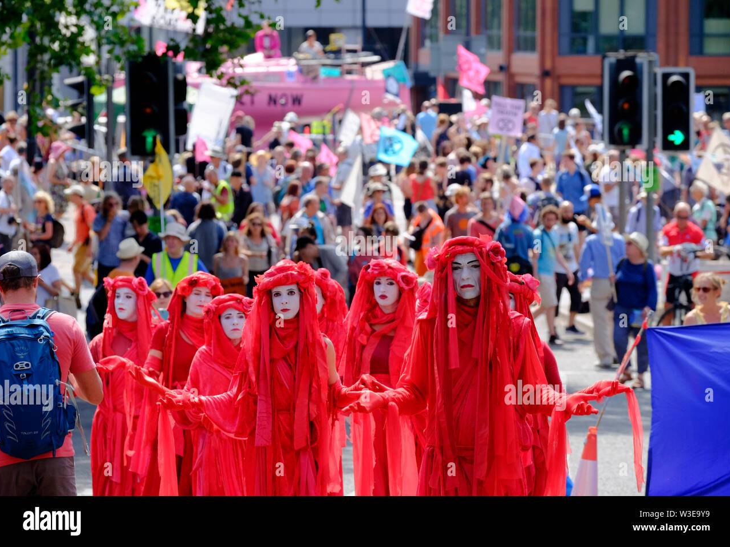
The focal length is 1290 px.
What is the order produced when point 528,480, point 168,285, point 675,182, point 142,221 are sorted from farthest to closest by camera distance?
1. point 675,182
2. point 142,221
3. point 168,285
4. point 528,480

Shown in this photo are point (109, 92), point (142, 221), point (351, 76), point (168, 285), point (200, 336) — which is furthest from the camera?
point (351, 76)

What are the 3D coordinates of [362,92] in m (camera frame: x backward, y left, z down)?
(-35.69, 0.08, -4.99)

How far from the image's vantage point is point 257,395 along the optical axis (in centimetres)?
659

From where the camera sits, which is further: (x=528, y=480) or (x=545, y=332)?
(x=545, y=332)

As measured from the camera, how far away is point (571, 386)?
12435mm

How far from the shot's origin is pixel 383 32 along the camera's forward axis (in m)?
63.8

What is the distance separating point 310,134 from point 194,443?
87.5ft

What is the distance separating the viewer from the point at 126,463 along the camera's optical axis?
7.88 m

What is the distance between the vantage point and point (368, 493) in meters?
7.63

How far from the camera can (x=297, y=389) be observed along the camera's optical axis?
21.6ft

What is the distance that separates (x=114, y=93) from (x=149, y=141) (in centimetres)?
1741

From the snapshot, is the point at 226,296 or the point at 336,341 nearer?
the point at 226,296

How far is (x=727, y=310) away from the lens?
10.2 metres

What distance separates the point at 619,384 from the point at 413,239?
9.80 metres

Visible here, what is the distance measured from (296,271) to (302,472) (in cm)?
103

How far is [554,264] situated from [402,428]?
26.0ft

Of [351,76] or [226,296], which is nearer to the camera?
[226,296]

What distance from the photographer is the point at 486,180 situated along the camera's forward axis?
18186 millimetres

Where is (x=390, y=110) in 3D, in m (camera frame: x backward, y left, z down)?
(-36.44, -0.73, -4.60)

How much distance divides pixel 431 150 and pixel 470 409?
22.7 metres

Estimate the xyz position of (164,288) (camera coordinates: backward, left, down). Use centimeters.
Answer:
(-993, 154, 11)

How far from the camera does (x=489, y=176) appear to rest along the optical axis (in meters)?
18.4
